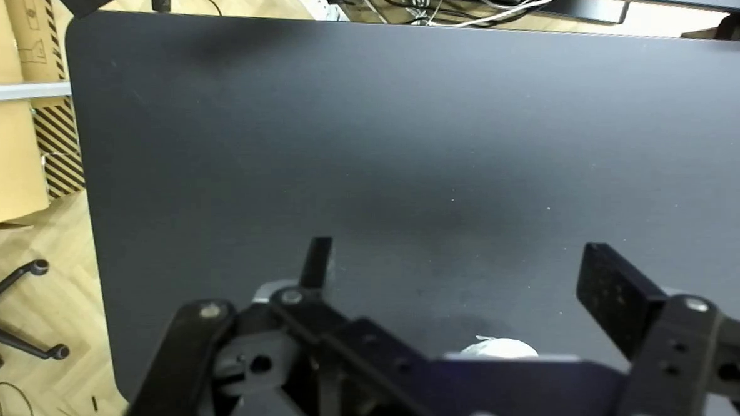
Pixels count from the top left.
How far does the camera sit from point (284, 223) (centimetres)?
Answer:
67.2
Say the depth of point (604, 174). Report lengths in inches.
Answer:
21.9
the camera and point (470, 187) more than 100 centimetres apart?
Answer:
no
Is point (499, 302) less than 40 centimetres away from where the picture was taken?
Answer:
no
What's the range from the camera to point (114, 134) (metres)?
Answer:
0.686
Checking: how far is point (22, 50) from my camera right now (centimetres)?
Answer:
136.7
